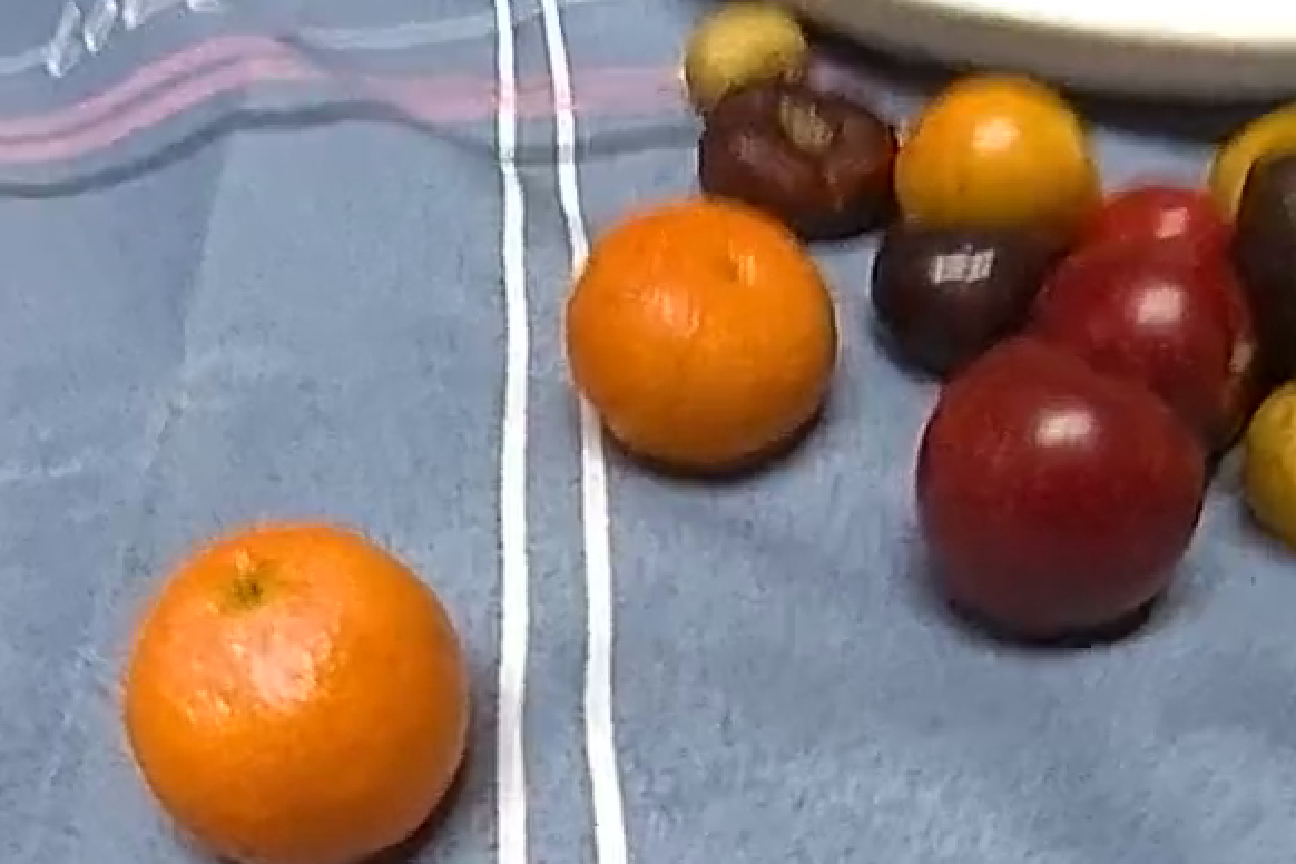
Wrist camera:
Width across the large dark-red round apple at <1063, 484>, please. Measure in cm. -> 4.0 cm
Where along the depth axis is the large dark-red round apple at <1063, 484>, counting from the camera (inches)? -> 7.0 in
